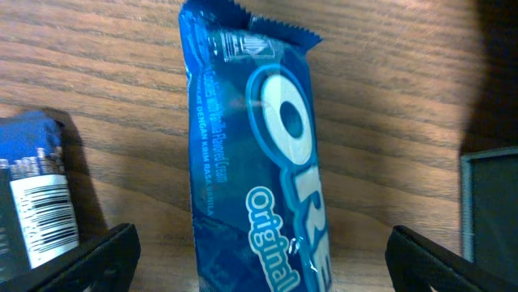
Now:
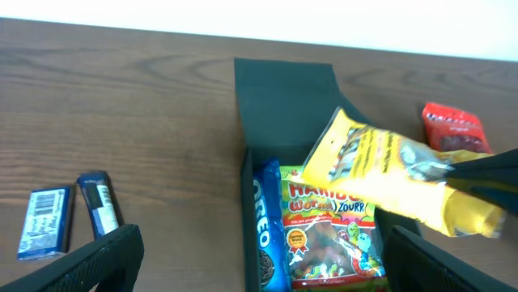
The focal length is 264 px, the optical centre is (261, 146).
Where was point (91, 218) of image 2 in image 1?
out of view
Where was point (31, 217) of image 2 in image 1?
out of view
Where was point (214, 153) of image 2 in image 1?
[384, 84]
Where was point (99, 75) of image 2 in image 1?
out of view
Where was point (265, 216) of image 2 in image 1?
out of view
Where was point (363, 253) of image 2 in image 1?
out of view
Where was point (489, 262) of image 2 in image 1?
out of view
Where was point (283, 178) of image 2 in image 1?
out of view
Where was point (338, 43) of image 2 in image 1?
out of view
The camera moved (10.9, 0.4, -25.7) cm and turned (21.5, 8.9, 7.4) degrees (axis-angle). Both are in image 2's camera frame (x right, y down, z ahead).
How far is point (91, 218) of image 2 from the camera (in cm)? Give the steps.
Match in image 1: out of view, so can't triangulate
Estimated depth ≈ 30.1 cm
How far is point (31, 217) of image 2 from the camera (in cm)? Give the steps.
Match in image 1: out of view, so can't triangulate
Estimated depth ≈ 29.3 cm
